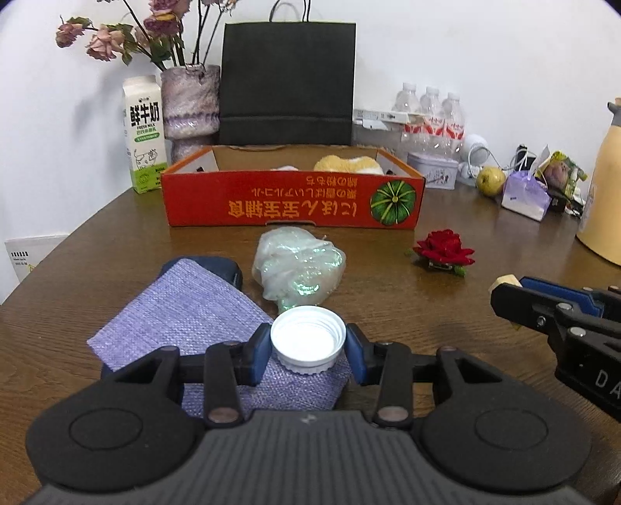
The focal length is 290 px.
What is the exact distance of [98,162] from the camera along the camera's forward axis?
0.595m

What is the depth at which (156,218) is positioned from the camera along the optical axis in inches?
14.97

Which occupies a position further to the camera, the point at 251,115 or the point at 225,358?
the point at 251,115

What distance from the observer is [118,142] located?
58.0 cm

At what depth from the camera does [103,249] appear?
0.974 ft

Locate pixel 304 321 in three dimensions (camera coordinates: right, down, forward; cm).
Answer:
(-0.2, 3.4, 15.7)

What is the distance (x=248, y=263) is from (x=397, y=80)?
581mm

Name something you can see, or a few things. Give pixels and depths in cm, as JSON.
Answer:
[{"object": "purple pouch", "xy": [526, 196], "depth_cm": 45.3}, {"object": "purple woven cloth", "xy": [186, 318], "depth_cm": 15.6}, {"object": "white bottle cap", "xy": [308, 337], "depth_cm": 14.8}, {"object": "black paper bag", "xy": [287, 81], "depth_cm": 46.8}, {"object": "red rose", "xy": [444, 246], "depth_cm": 26.0}, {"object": "orange cardboard tray", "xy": [291, 200], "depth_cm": 33.6}]

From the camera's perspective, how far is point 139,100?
1.339ft

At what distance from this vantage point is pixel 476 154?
598 millimetres

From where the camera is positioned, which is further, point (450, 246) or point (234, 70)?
point (234, 70)

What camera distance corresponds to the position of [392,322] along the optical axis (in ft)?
0.694

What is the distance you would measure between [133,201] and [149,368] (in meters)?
0.471

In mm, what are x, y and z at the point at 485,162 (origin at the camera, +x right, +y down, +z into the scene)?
(459, -249, 620)

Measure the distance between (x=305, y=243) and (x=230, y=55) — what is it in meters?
0.465

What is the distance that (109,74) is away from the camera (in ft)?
1.585

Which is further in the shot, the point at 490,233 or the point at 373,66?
the point at 373,66

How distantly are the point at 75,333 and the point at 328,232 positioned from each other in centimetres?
29.2
